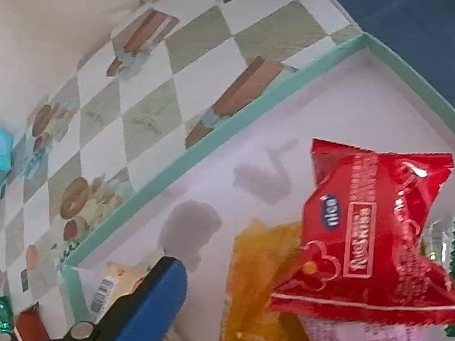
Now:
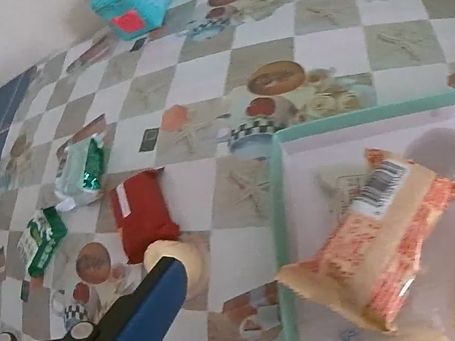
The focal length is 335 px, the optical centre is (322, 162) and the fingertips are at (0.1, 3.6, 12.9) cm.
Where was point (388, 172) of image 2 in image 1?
[102, 291]
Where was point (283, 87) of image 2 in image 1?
[78, 206]
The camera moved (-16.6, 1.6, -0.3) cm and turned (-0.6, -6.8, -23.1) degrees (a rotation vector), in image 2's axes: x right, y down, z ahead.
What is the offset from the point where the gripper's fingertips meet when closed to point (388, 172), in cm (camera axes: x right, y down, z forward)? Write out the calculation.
Same point in image 1: (102, 291)
Lens distortion: too large to triangulate
Estimated depth ≈ 17.5 cm
Right of the camera = (x − centre x) × depth ÷ focal length = (388 − 322) × 17.5 ÷ 335 = 3.4 cm
Down from the camera = (y − centre y) × depth ÷ focal length = (172 − 162) × 17.5 ÷ 335 = 0.5 cm
From the fingertips = (right, down, depth) − fingertips = (3.4, 0.5, 17.5) − (0.1, 3.6, 12.9) = (3.3, -3.1, 4.6) cm
Between the fingers? no
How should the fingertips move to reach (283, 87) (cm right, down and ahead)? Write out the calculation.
Same point in image 1: (78, 206)
Lens distortion: too large to triangulate
Estimated depth ≈ 28.5 cm
Right of the camera = (x − centre x) × depth ÷ focal length = (283 − 322) × 28.5 ÷ 335 = -3.3 cm
Down from the camera = (y − centre y) × depth ÷ focal length = (87 − 162) × 28.5 ÷ 335 = -6.4 cm
From the fingertips = (right, down, depth) − fingertips = (-3.3, -6.4, 28.5) − (0.1, 3.6, 12.9) = (-3.4, -10.0, 15.6) cm
Between the fingers? no
